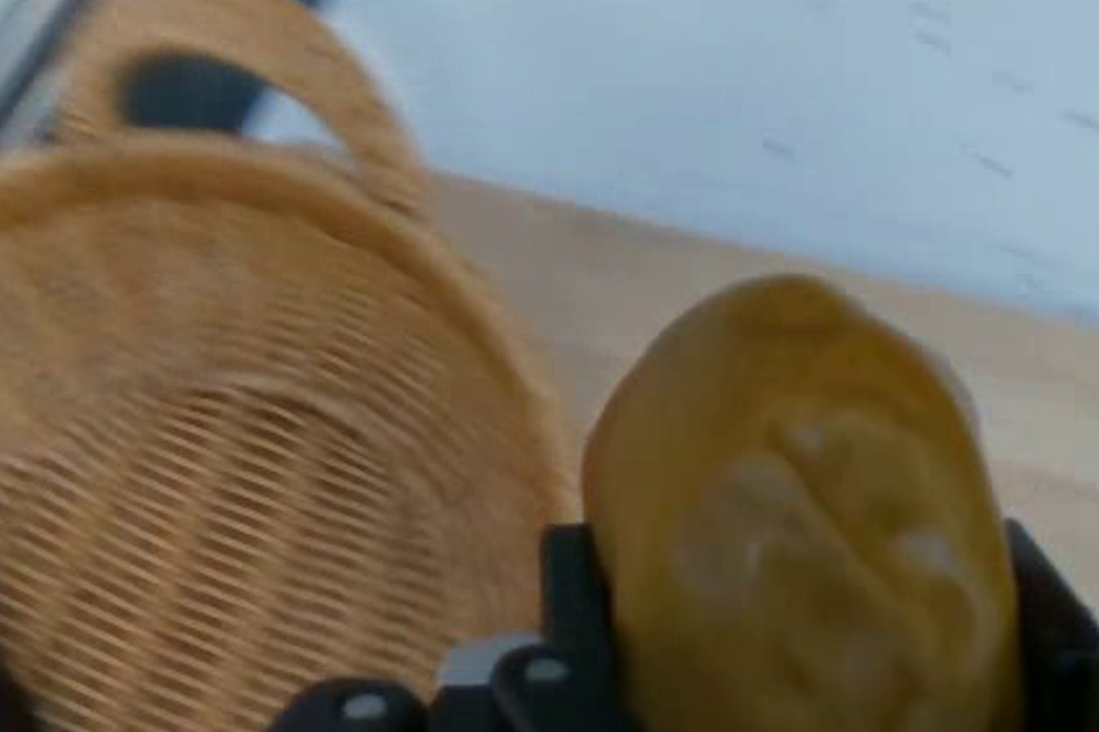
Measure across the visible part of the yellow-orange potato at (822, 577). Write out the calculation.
Physical size: about 3.9 cm
Edges: (615, 630), (1004, 531)
Size in the image = sqrt((1004 - 615)^2 + (630 - 531)^2) = 401 px
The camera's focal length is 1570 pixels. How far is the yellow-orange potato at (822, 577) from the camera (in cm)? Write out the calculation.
Depth = focal length * physical size / size in the image = 1570 * 3.9 / 401 = 15.3 cm
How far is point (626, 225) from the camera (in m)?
0.496
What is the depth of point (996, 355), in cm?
44.9
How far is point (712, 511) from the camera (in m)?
0.149
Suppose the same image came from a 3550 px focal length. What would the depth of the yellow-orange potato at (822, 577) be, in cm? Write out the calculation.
Depth = focal length * physical size / size in the image = 3550 * 3.9 / 401 = 34.5 cm
